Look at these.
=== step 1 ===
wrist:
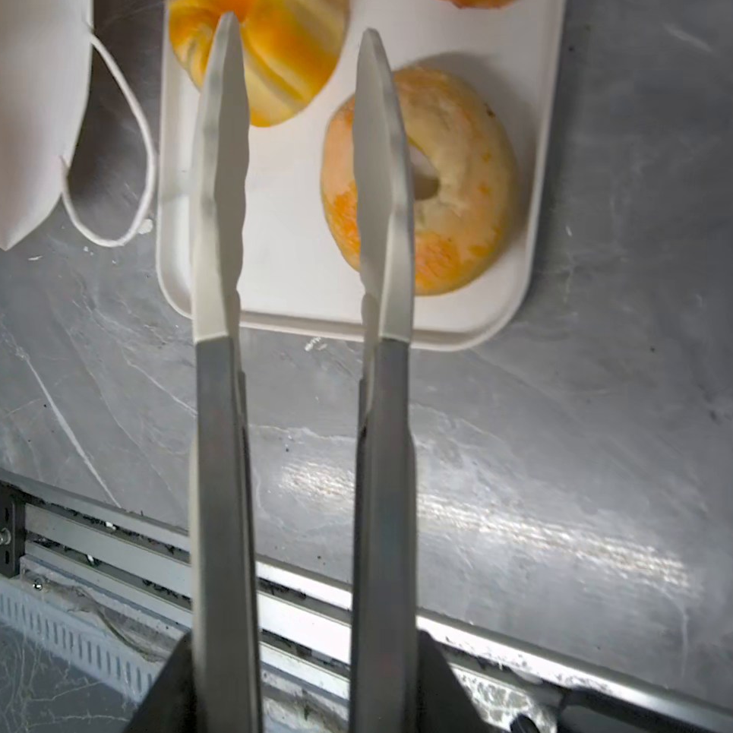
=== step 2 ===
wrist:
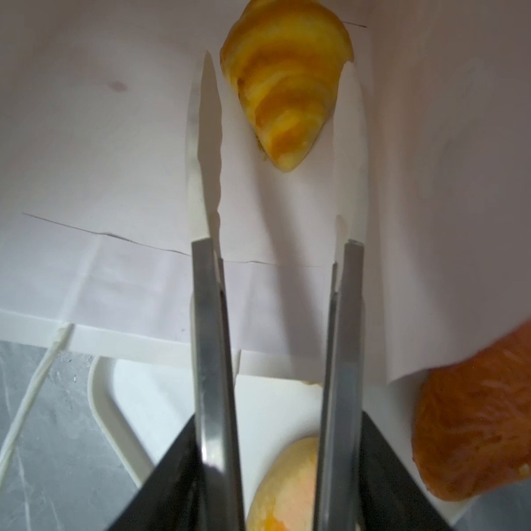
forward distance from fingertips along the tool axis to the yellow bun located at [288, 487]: 1.3 inches
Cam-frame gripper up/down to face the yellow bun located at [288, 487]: down
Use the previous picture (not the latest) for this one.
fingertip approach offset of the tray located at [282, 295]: 8.5 inches
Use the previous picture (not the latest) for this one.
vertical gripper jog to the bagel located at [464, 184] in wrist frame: up by 2.2 inches
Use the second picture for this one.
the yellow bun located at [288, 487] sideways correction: right by 0.3 inches
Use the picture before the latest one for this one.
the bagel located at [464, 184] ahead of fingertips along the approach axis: 6.0 inches
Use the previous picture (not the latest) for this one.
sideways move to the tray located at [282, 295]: left by 0.3 inches
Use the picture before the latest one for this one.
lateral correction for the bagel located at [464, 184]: right
